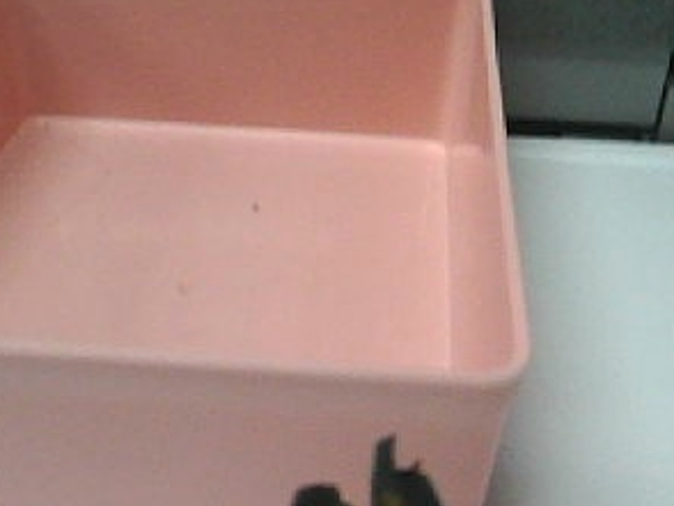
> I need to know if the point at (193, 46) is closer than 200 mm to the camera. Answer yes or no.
no
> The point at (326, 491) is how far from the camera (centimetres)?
12.2 cm
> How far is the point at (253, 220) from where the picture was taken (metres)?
0.510 m
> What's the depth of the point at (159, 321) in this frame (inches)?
17.6 in
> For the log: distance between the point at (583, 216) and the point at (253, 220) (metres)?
0.154 m
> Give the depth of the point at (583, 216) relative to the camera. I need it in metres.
0.528 m
